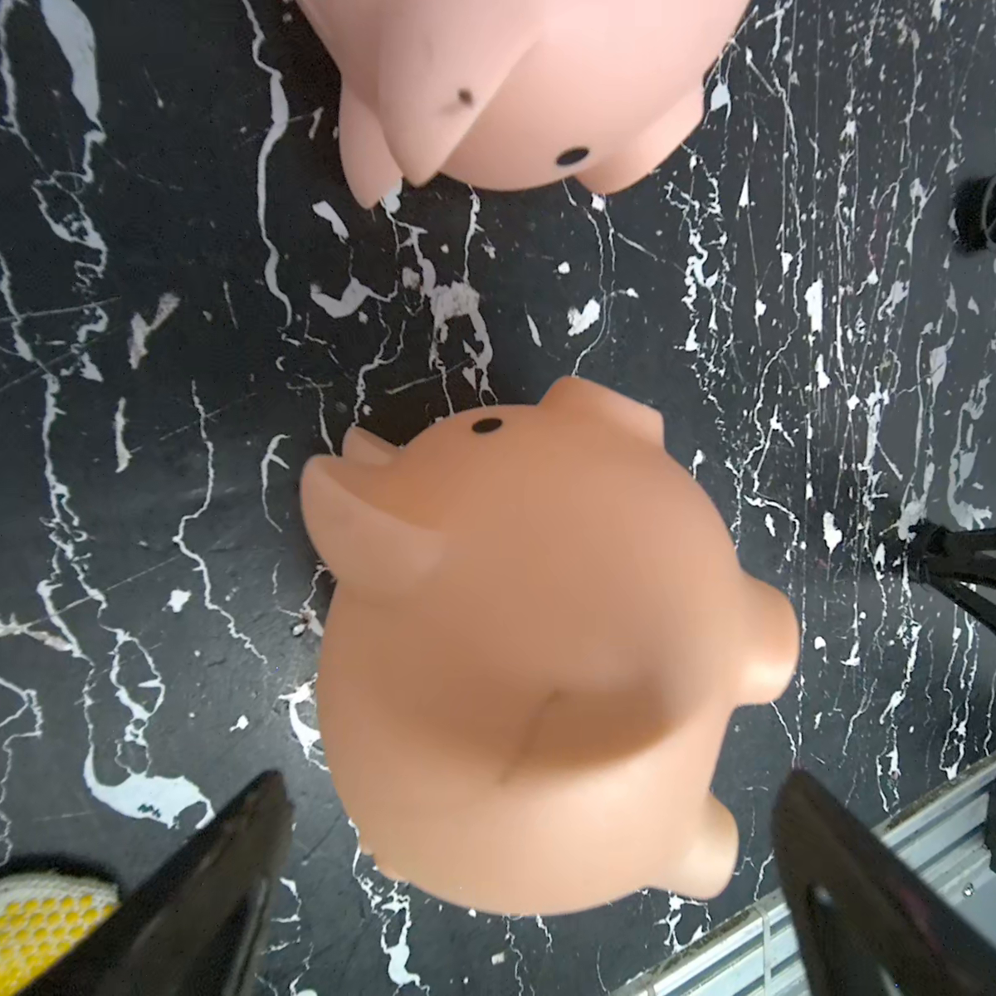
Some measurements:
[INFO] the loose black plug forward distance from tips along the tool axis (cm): 23
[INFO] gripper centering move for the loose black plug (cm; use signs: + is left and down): -22, -8
